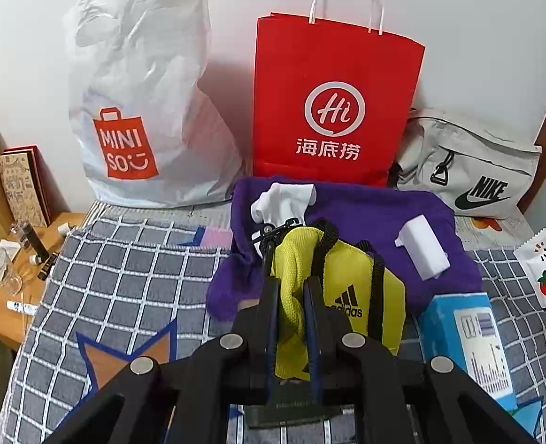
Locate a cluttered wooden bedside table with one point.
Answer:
(12, 289)

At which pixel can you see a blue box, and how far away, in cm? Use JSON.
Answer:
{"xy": [467, 336], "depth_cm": 24.2}

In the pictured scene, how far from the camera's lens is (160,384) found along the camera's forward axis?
0.064 m

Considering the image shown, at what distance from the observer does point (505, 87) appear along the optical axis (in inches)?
16.59

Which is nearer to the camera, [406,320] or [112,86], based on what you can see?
[112,86]

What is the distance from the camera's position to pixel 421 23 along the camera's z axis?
1.195 feet

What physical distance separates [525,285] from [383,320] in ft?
1.430

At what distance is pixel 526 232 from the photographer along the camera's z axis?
18.14 inches

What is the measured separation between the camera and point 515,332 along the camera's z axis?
28.0 centimetres

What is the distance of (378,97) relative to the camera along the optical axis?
0.354 meters

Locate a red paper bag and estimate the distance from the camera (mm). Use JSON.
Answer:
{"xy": [332, 97], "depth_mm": 359}

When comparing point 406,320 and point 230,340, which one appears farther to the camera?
point 406,320

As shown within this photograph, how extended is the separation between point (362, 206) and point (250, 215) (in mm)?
186

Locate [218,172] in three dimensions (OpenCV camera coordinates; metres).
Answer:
(-0.080, -0.071, 0.411)

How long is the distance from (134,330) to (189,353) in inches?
2.94

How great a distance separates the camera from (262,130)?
40.9cm

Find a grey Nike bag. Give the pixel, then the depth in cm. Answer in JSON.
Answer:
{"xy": [467, 167], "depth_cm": 40.8}

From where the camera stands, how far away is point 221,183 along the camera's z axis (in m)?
0.425

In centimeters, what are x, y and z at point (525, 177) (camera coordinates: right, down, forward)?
(51.2, -8.6, 41.6)

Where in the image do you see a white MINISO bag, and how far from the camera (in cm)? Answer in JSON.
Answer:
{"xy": [138, 97], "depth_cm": 27.5}

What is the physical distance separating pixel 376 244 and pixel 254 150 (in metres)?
0.232

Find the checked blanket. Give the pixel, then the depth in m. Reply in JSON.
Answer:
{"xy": [129, 261], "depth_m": 0.354}

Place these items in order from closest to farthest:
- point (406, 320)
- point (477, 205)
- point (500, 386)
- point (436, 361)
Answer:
point (436, 361), point (500, 386), point (406, 320), point (477, 205)
